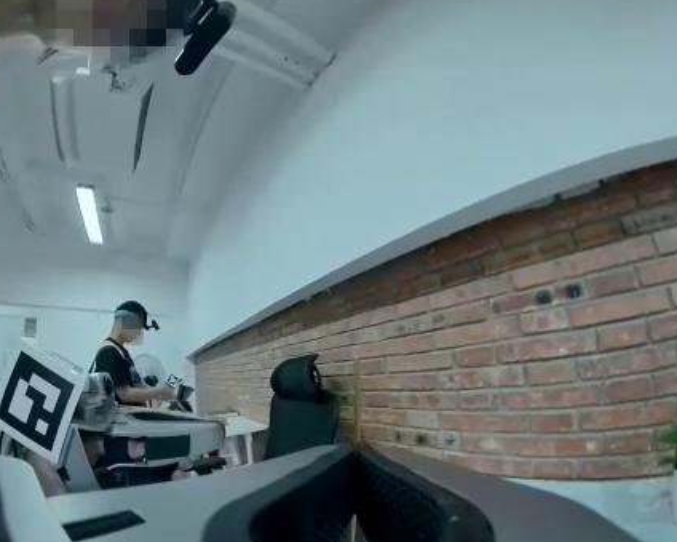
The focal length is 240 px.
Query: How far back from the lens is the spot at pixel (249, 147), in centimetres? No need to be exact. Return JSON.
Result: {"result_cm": 210}
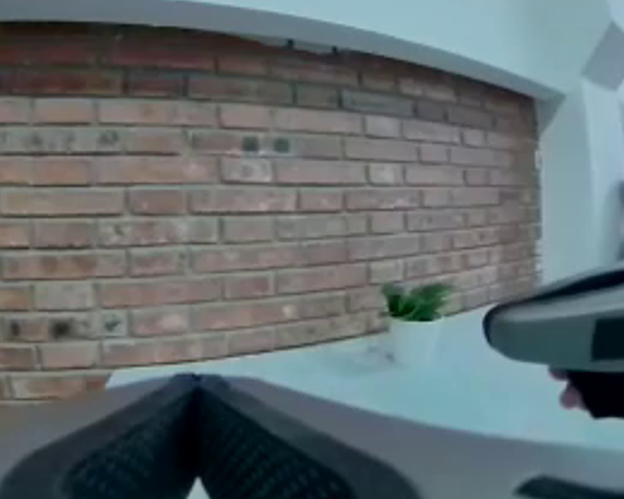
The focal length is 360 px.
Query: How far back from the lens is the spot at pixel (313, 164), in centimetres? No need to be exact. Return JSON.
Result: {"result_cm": 79}
